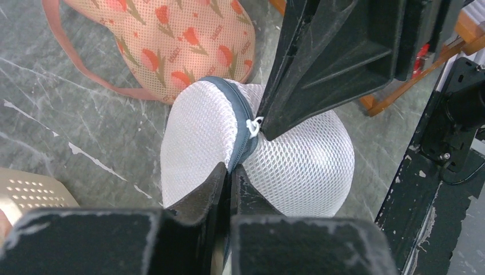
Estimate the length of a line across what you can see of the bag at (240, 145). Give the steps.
Physical size ≈ 16.2 cm
Edge pixels: (163, 140), (353, 153)
Apparent size = √((353 - 163)² + (153 - 140)²) = 190 px
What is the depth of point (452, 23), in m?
0.116
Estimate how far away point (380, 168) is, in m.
0.375
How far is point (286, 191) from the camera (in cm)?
16.9
